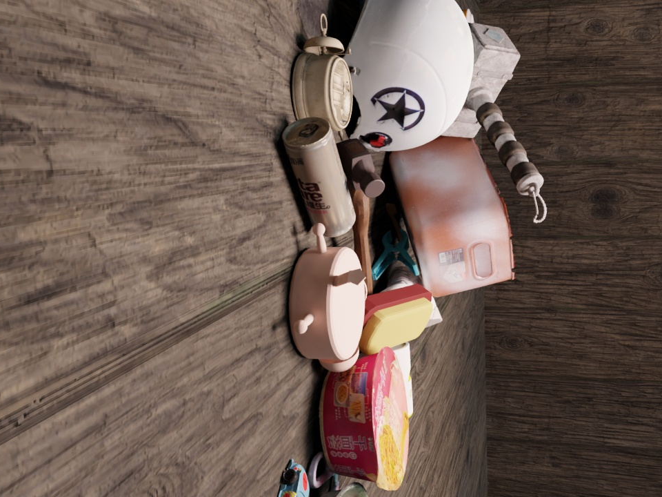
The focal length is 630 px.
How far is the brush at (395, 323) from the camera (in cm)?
89.2
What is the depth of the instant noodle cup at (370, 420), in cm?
81.7
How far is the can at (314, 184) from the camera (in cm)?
71.2
